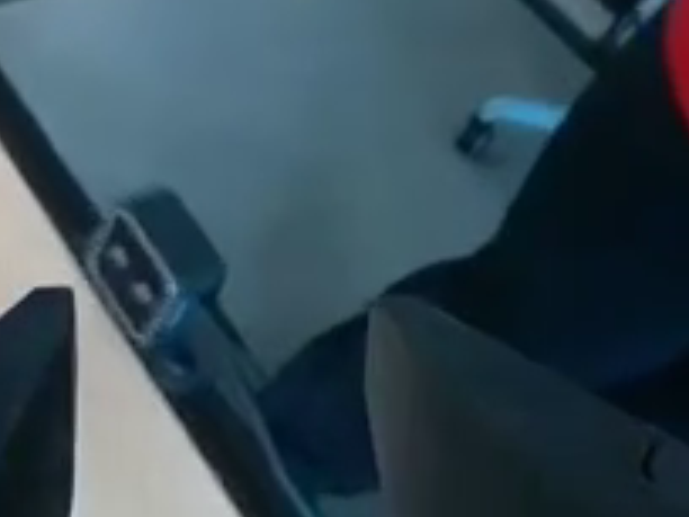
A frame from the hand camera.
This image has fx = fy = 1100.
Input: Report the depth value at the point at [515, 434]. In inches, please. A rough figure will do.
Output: 3 inches
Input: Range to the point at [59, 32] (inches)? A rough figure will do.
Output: 68 inches
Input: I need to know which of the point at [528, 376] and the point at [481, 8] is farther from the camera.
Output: The point at [481, 8]
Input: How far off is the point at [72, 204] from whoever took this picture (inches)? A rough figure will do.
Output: 19 inches
